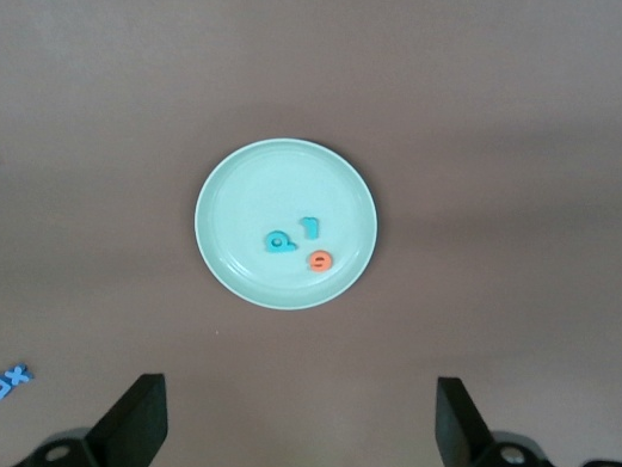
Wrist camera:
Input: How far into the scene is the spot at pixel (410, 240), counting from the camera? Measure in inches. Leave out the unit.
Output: 21
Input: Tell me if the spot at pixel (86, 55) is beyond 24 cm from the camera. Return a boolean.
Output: True
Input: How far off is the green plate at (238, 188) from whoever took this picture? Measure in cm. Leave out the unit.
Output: 51
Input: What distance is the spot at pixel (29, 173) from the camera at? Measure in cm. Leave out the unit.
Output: 52
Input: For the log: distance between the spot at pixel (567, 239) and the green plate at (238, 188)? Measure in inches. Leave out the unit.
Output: 15
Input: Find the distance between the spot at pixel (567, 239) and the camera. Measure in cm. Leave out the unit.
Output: 52
